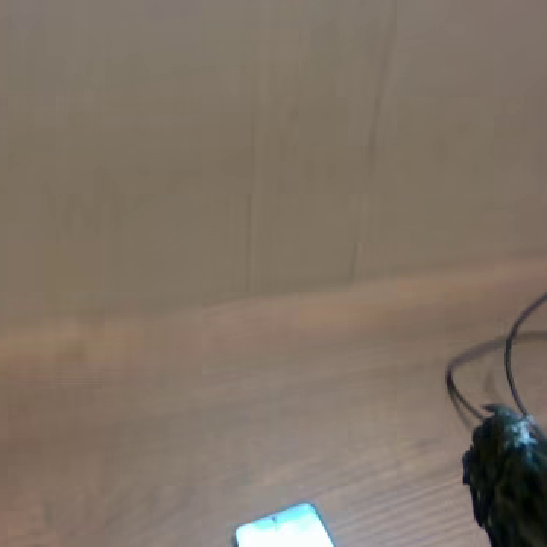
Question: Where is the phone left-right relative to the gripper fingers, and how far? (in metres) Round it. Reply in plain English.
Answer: 0.07 m to the right or so.

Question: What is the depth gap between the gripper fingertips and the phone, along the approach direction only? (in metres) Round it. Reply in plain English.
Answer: Approximately 0.21 m.

